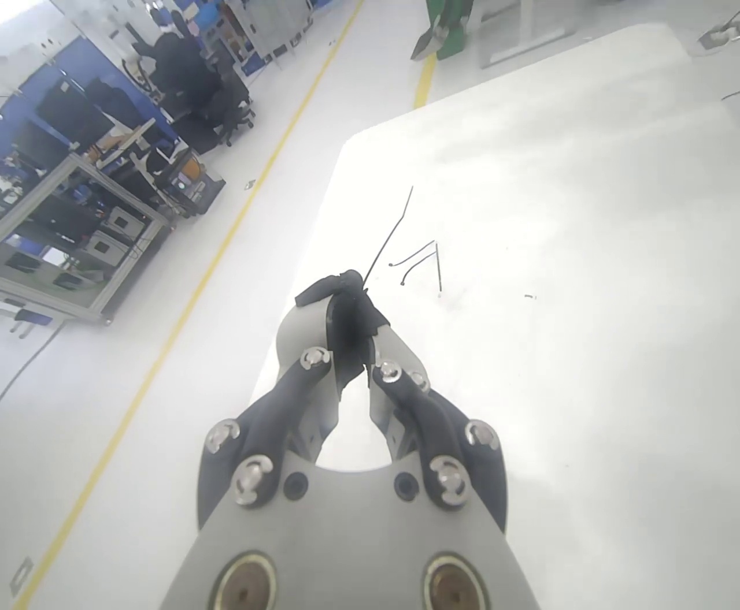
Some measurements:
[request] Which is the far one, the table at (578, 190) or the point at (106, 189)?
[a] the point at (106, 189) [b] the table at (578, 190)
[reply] [a] the point at (106, 189)
